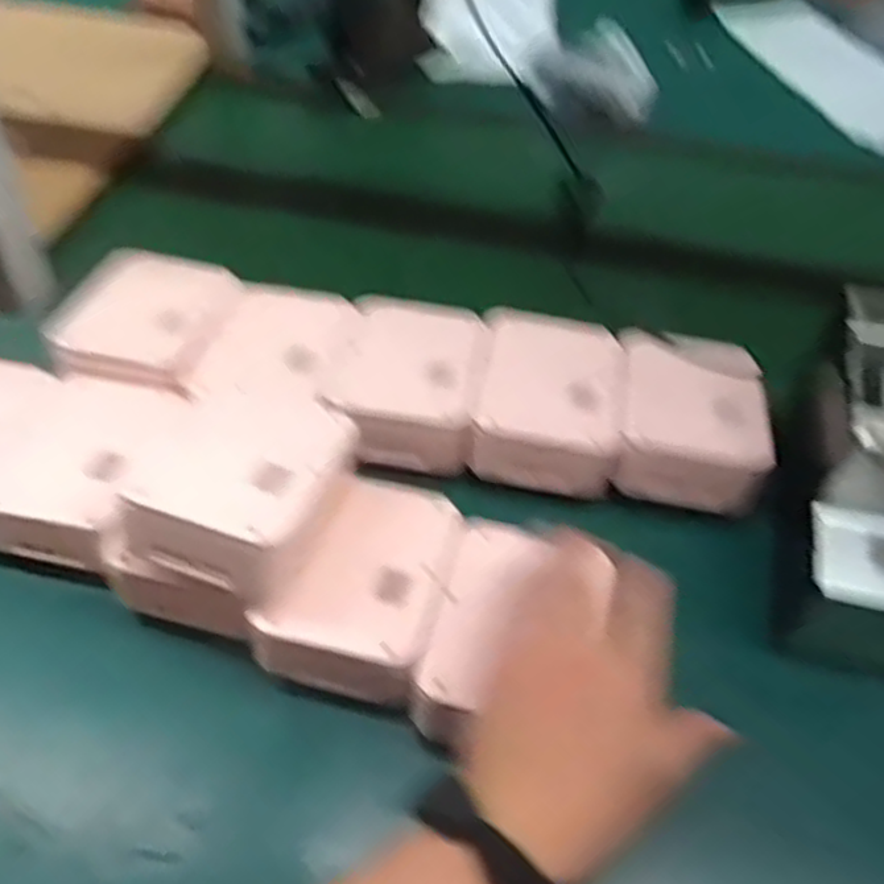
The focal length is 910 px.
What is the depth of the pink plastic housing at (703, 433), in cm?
64.3
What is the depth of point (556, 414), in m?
0.627
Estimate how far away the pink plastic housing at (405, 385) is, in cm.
65.4
